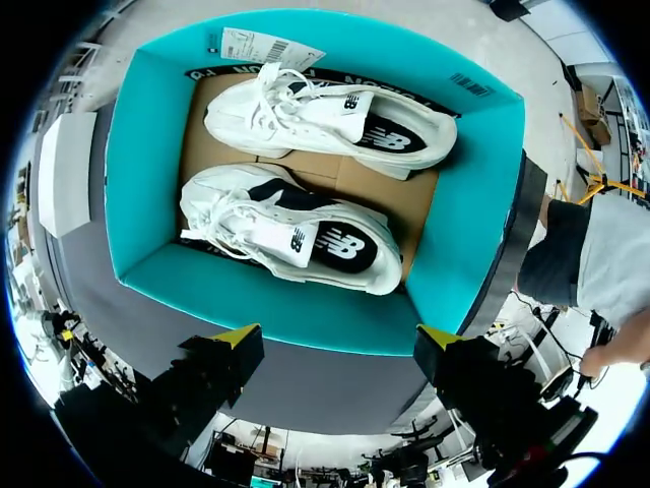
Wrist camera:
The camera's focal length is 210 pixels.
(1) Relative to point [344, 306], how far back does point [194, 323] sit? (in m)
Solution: 0.117 m, approximately.
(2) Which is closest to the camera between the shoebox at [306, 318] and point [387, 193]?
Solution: Going with the shoebox at [306, 318].
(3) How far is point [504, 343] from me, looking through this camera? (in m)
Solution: Close to 1.510 m.
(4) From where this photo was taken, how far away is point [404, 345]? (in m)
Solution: The depth is 0.201 m.
